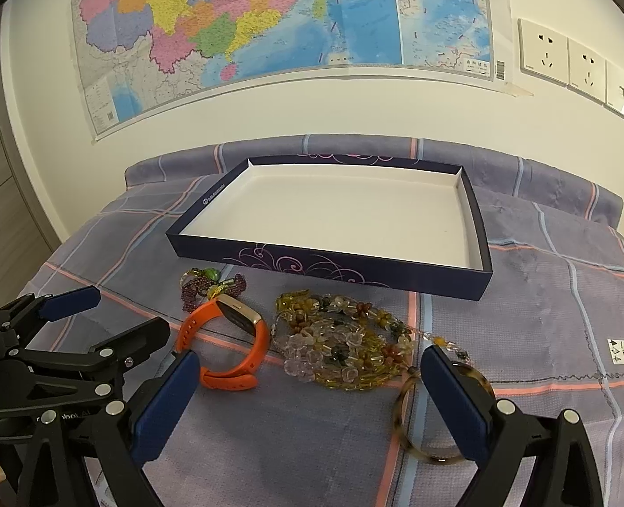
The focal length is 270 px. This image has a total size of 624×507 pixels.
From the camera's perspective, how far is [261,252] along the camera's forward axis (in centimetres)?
22.0

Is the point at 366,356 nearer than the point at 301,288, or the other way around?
the point at 366,356

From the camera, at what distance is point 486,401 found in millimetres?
64

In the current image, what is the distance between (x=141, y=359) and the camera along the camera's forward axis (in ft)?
0.367

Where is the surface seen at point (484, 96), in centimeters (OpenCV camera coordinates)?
(24.5, -22.9, 28.3)

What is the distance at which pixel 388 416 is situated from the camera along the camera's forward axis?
128 millimetres

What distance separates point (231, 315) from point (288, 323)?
0.043 meters

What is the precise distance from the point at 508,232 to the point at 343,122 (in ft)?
0.923

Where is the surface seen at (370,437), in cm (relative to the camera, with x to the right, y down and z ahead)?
(3.2, 9.8, 12.0)

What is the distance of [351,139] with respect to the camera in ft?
1.257

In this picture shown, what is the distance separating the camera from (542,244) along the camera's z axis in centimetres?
21.5

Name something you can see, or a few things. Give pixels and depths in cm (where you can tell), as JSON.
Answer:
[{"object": "tortoiseshell bangle", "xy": [440, 416]}, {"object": "white sticker", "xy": [622, 351]}, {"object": "orange smartwatch", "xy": [228, 345], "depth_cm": 17.9}, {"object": "shallow dark blue box", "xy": [333, 271], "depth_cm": 20.9}, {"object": "map", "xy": [285, 26]}]

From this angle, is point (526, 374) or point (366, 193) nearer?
point (526, 374)

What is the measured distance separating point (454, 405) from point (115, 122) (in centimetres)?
79.0

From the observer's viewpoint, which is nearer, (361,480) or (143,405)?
(143,405)

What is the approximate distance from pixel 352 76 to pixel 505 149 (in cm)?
25.3

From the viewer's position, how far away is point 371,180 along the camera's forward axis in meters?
0.333

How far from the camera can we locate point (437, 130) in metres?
0.343
